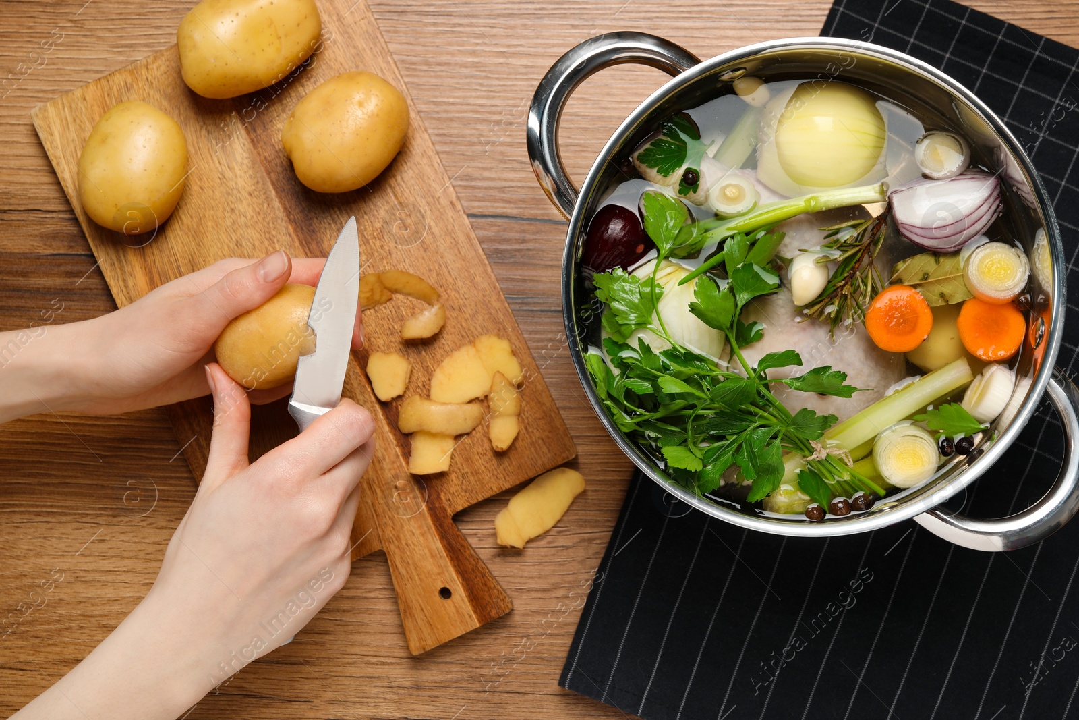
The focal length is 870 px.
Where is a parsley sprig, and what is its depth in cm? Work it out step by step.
Position in the image: (697, 384)
Endpoints: (643, 199), (825, 501)
Span in the image = √((825 - 643)² + (501 - 199)²) = 353 px
Physical span ≈ 17.0 cm
Depth = focal length · physical span / span in the image = 870 · 17.0 / 353 = 41.9 cm
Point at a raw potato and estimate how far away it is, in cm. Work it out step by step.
Position in the image: (133, 169)
Endpoints: (119, 231), (147, 102)
Span in the image = √((147 - 119)² + (231 - 102)²) = 132 px
Physical span ≈ 7.3 cm
Depth = focal length · physical span / span in the image = 870 · 7.3 / 132 = 48.1 cm
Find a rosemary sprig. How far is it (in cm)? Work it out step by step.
Position in the image: (850, 271)
Endpoints: (831, 330), (870, 218)
Span in the image = √((870 - 831)² + (330 - 218)²) = 119 px
Physical span ≈ 5.9 cm
Depth = focal length · physical span / span in the image = 870 · 5.9 / 119 = 43.1 cm
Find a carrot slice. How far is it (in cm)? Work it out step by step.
Position in the image: (899, 318)
Endpoints: (882, 349), (915, 289)
Span in the image = √((915 - 882)² + (349 - 289)²) = 68 px
Physical span ≈ 3.3 cm
Depth = focal length · physical span / span in the image = 870 · 3.3 / 68 = 42.2 cm
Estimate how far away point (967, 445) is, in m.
0.431
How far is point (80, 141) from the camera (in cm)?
50.5
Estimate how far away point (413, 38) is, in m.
0.521
